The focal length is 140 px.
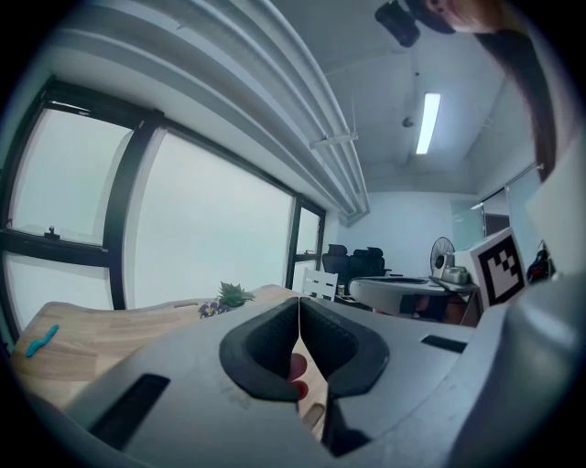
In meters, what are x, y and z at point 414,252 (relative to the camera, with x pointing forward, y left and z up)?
(2.362, -2.521, -0.418)

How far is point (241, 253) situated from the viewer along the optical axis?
1.246 meters

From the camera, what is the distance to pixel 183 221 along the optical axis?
2.682ft

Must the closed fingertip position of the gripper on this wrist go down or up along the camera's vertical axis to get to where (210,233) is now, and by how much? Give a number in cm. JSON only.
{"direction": "up", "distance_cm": 4.9}

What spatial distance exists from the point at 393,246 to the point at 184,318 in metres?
3.400

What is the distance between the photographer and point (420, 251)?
7.504ft

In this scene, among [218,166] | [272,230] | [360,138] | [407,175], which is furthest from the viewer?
[407,175]

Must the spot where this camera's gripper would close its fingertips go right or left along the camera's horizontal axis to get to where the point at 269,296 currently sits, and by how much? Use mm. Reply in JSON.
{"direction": "left", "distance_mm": 169}

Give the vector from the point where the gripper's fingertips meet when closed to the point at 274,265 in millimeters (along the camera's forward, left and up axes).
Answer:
(1520, 253, -341)

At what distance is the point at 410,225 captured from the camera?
247.0 cm

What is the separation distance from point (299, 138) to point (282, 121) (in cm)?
22.7

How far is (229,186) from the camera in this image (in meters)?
1.089

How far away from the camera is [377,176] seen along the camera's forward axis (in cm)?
297.7

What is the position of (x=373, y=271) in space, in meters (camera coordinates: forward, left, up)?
(2.055, -1.293, -0.629)

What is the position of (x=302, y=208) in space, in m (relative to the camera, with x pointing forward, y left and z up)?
(2.002, -0.119, 0.356)

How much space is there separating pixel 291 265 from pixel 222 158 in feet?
4.647

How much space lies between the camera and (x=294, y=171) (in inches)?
49.85

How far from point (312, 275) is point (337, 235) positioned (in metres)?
1.252

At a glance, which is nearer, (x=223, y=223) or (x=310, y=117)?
(x=310, y=117)

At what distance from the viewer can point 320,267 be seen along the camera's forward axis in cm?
256.3

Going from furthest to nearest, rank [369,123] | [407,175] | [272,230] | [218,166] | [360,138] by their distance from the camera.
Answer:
[407,175] → [360,138] → [369,123] → [272,230] → [218,166]

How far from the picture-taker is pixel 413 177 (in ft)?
8.231

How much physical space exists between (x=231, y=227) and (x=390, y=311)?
48.29 inches

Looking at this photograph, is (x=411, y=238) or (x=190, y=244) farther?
(x=411, y=238)

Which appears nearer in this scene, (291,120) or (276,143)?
(291,120)

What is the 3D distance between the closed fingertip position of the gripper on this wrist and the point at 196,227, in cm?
108.1

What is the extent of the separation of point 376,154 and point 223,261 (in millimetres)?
3576
